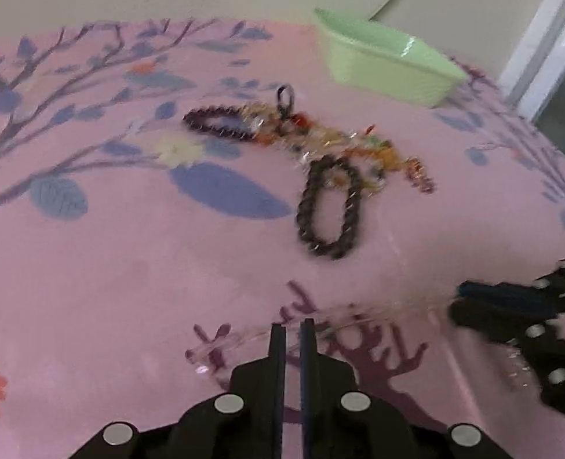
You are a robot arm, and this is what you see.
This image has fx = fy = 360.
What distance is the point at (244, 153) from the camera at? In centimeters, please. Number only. 22.8
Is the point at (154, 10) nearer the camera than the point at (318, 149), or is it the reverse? point at (318, 149)
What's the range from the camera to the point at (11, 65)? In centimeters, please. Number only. 26.2
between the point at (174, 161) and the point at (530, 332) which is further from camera point at (174, 161)
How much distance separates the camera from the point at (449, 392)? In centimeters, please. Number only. 14.8
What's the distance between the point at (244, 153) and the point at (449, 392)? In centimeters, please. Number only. 18.5
